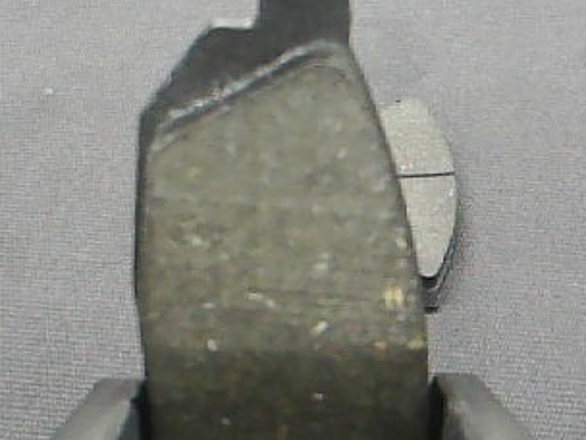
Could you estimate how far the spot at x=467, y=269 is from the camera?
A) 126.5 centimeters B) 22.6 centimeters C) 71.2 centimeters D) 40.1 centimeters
D
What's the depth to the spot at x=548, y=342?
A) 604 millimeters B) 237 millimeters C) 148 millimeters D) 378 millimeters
D
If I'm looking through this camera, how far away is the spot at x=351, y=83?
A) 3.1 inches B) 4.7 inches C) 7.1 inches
B
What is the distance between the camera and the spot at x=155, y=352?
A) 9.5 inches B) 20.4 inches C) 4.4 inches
C
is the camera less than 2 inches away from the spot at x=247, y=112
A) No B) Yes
A
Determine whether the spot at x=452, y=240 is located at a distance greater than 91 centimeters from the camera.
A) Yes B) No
B
